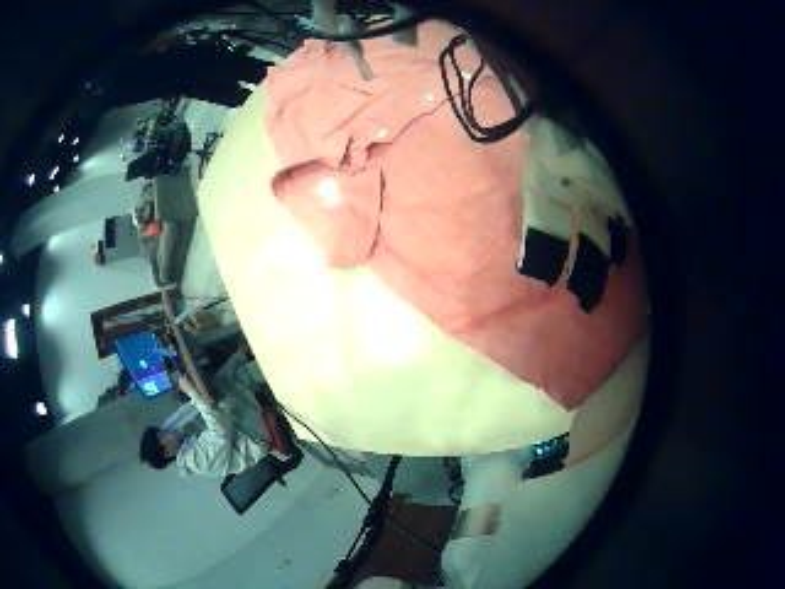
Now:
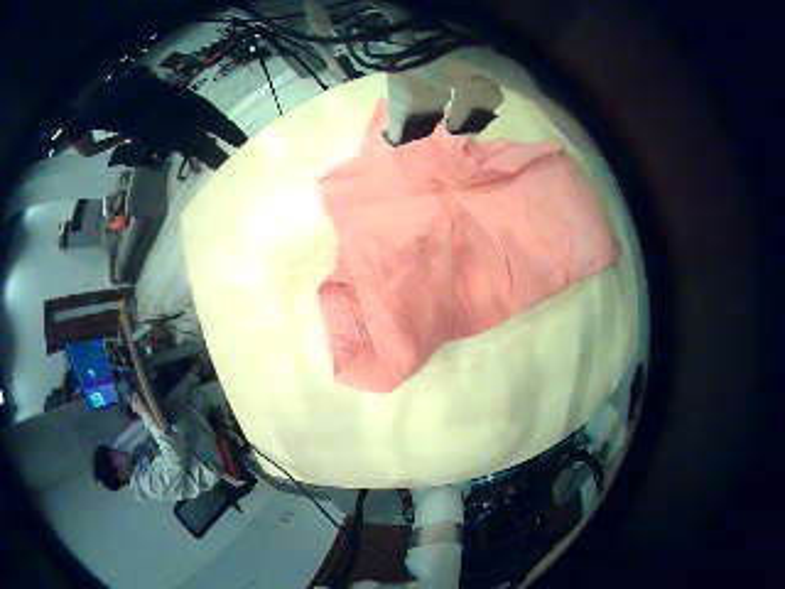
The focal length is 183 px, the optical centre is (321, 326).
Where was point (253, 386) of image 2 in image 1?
[274, 333]
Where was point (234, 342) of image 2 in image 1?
[252, 289]
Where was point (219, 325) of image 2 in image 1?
[239, 277]
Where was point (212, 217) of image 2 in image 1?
[221, 180]
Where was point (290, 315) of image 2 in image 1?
[297, 239]
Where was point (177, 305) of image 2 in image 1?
[221, 290]
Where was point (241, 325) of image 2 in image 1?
[256, 268]
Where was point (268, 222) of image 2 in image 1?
[266, 160]
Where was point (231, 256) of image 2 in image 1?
[241, 205]
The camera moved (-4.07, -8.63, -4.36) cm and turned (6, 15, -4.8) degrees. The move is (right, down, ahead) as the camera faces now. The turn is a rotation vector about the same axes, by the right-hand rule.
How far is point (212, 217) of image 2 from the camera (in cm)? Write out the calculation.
In image 1: (221, 180)
Lens distortion: too large to triangulate
Depth by eye ≈ 32.8 cm
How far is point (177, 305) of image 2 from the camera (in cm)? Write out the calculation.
In image 1: (221, 290)
Lens distortion: too large to triangulate
Depth by eye ≈ 181.6 cm
